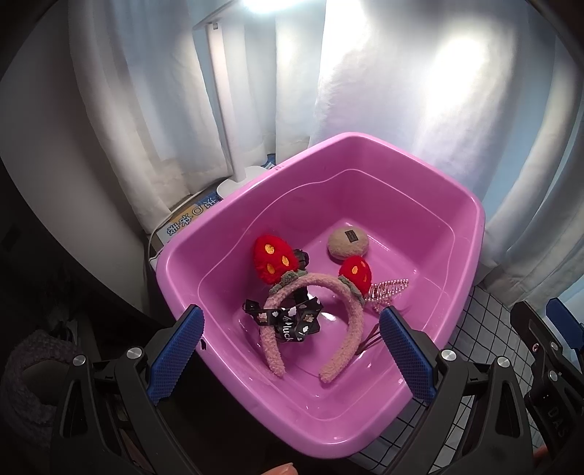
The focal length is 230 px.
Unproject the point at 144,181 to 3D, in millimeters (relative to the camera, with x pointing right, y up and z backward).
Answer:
(-301, 130, -374)

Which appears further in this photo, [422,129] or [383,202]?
[383,202]

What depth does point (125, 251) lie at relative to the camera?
0.46 metres

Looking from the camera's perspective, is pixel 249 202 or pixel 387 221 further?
pixel 387 221

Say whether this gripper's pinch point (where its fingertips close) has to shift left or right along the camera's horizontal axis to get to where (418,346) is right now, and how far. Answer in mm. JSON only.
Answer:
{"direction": "right", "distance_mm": 51}

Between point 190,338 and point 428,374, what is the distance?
102 millimetres

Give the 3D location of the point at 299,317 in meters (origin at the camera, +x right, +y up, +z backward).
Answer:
(0.010, -0.095, -0.282)

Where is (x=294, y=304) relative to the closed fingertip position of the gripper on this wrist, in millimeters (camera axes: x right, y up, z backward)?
(4, -49, -178)

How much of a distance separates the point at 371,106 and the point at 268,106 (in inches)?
11.34

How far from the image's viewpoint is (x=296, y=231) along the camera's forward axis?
364 mm

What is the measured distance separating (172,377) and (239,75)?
19.32 inches

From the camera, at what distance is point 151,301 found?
0.62 metres

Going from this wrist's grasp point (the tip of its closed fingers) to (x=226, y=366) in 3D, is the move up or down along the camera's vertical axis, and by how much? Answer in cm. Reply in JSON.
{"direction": "down", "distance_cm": 5.4}

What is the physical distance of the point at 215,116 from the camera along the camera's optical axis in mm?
386

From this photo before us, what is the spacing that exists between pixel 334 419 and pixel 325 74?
416 mm

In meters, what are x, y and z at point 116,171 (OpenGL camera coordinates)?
(-0.327, 0.136, -0.307)

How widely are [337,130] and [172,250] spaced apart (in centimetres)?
30.3

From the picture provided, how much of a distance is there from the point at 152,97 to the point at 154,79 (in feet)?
0.14

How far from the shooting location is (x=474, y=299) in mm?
335

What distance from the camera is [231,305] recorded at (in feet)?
1.08

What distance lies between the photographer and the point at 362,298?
30.6cm

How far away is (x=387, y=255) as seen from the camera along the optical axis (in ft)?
1.32

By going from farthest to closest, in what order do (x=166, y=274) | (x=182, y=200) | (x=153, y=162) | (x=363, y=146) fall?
1. (x=182, y=200)
2. (x=153, y=162)
3. (x=363, y=146)
4. (x=166, y=274)

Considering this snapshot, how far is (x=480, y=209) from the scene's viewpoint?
0.719ft

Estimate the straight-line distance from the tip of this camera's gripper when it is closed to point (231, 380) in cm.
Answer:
7.7

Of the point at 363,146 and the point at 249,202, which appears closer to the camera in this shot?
the point at 249,202

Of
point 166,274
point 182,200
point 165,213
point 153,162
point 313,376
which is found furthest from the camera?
point 182,200
